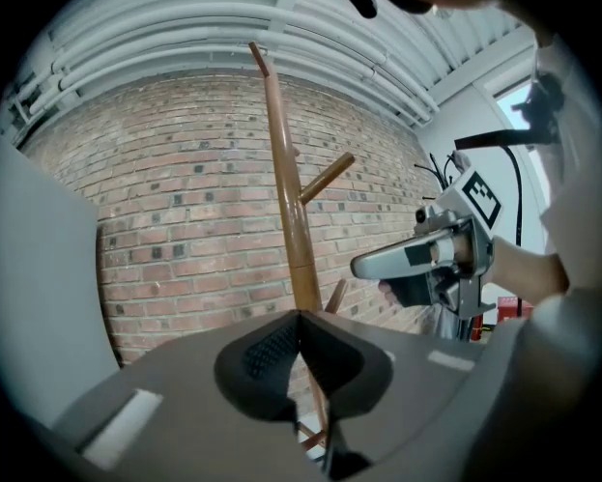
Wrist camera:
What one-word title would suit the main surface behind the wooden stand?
Brickwork
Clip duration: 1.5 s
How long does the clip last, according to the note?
1.5 seconds
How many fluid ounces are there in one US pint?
There are 16 US fluid ounces in one US pint.
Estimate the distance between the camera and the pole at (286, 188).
17.5 cm
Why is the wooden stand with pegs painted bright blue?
It isn't blue; the stand is brown.
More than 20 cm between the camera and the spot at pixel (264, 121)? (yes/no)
yes
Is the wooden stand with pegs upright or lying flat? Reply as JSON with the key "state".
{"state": "upright"}
